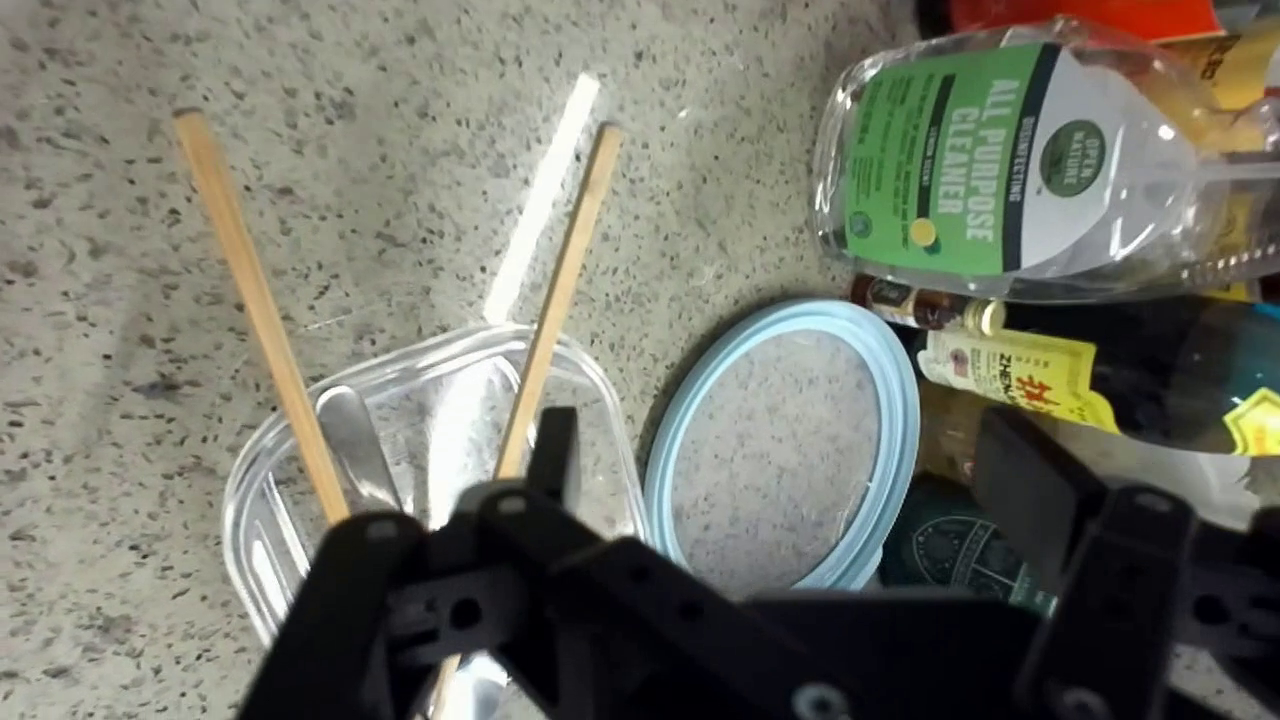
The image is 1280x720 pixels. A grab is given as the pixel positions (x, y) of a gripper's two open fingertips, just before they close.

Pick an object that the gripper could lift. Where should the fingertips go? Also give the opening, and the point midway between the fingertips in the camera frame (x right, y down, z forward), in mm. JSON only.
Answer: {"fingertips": [[205, 344], [315, 310]], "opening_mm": 30, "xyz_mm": [-110, -10, 211]}

